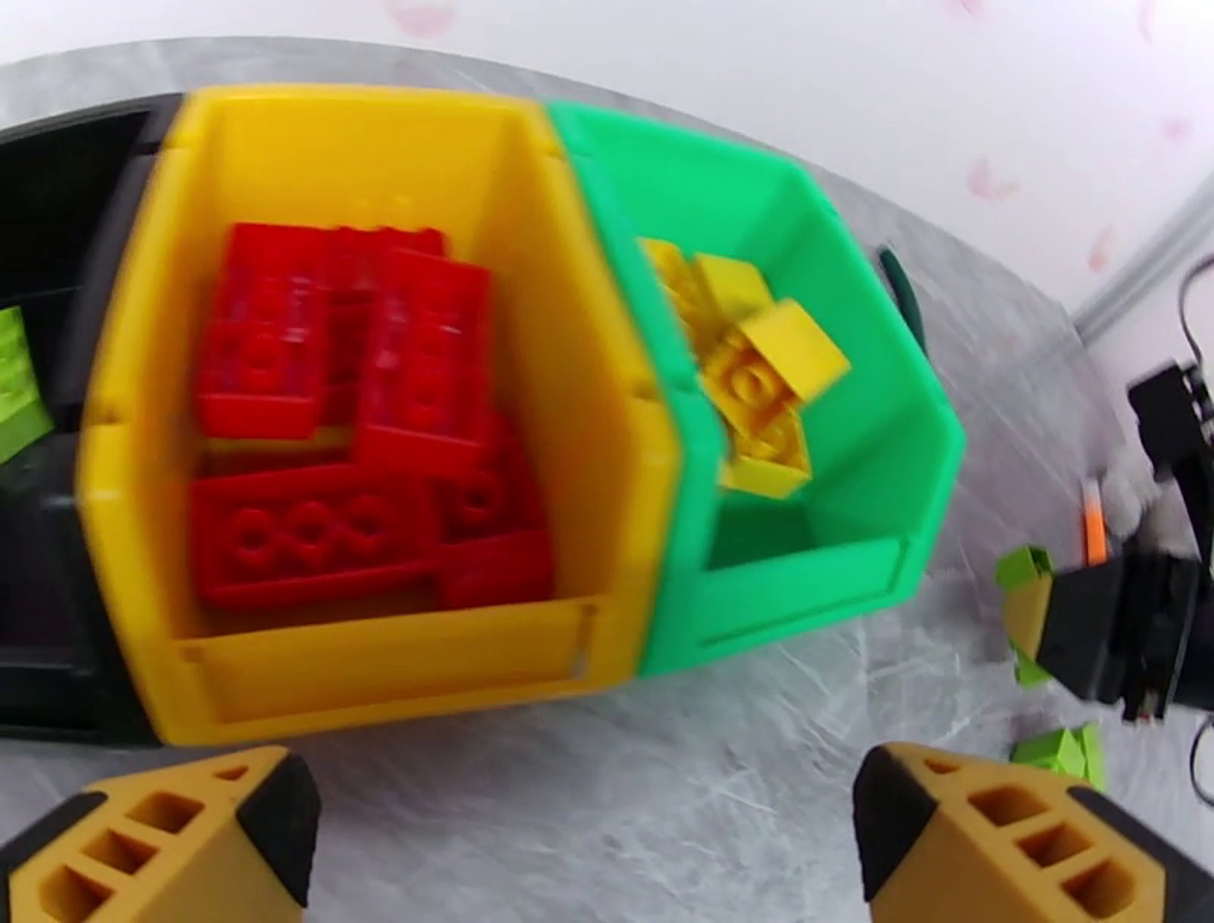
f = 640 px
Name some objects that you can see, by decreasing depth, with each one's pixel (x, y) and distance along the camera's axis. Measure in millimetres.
yellow toy brick: [682, 287], 245 mm
yellow toy brick: [736, 290], 244 mm
yellow toy brick: [774, 465], 218 mm
yellow toy brick: [776, 362], 195 mm
red toy brick: [355, 258], 194 mm
red toy brick: [495, 550], 167 mm
green plastic bin: [739, 573], 165 mm
yellow plastic bin: [578, 380], 157 mm
red toy brick: [331, 532], 154 mm
red toy brick: [425, 406], 153 mm
red toy brick: [261, 374], 141 mm

